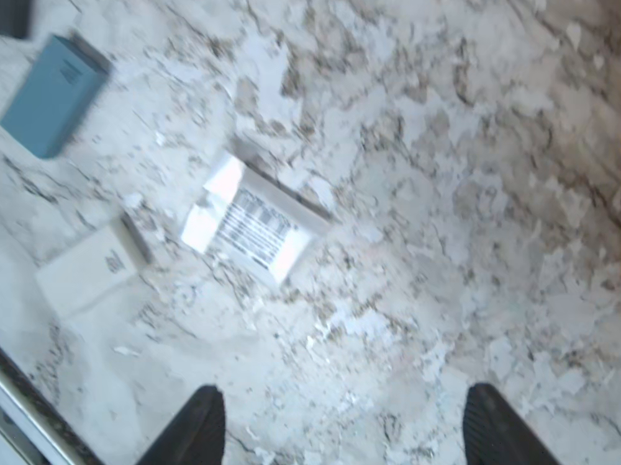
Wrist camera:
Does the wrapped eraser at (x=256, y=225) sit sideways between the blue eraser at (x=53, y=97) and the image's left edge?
no
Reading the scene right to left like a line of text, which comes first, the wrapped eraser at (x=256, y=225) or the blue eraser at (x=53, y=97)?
the wrapped eraser
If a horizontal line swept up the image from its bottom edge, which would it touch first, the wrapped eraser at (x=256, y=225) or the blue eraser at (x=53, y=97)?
the wrapped eraser
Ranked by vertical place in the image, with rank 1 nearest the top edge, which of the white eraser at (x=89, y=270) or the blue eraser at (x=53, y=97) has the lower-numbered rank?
the blue eraser
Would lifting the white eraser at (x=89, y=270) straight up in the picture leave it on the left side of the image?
yes
